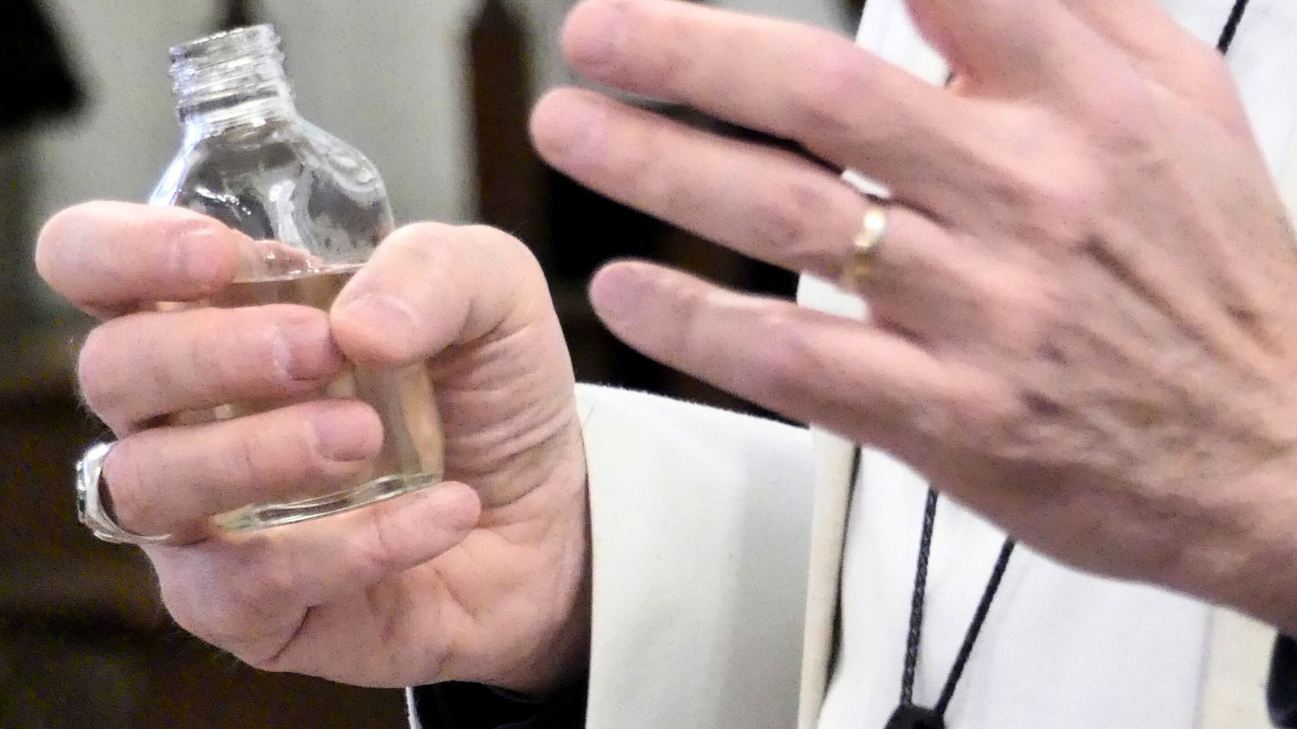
would the clear glass bottle at column 291, row 244 be more than 0.02 meters across
Yes
Please estimate the real-world length of the clear glass bottle at column 291, row 244, taking its longest visible dimension. Give it in m.
About 0.100 meters, I think.
How far do you reckon the clear glass bottle at column 291, row 244 is from the silver ring at column 98, row 498, in m?
approx 0.064 meters
What's the distance to the clear glass bottle at column 291, row 244 from the camera position, in m?
Around 0.383 meters.
